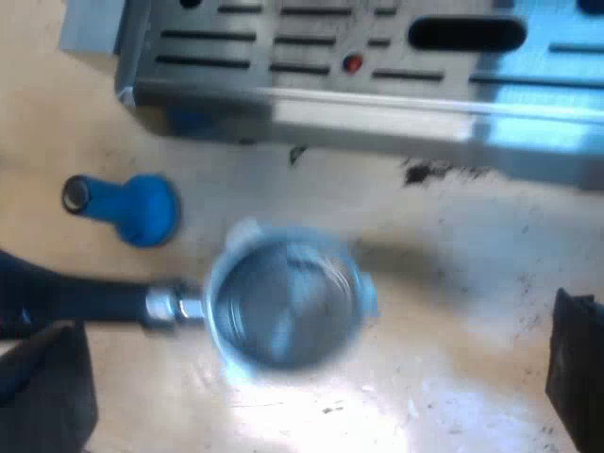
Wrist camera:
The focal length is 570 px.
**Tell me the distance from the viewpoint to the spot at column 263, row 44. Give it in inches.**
12.7 inches.

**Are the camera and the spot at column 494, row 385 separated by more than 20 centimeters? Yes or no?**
Yes.

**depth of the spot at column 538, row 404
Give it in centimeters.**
29.9 centimeters.

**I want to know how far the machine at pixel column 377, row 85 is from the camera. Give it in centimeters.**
29.4 centimeters.

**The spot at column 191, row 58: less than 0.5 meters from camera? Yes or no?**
Yes.

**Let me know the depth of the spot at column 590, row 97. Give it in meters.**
0.255 meters.

